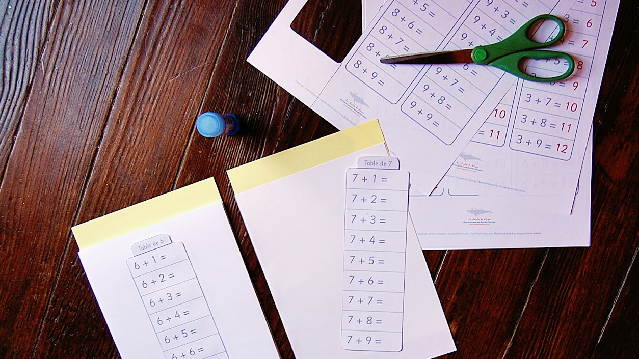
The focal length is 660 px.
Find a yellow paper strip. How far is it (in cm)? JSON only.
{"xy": [305, 156], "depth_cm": 61.1}
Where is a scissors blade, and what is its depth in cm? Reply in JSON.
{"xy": [430, 58], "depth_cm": 60.0}
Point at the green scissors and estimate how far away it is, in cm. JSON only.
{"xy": [501, 53], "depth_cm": 60.1}
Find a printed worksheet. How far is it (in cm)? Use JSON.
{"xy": [325, 265], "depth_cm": 61.5}
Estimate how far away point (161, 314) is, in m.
0.618
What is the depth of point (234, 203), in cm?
61.4
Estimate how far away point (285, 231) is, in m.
0.612
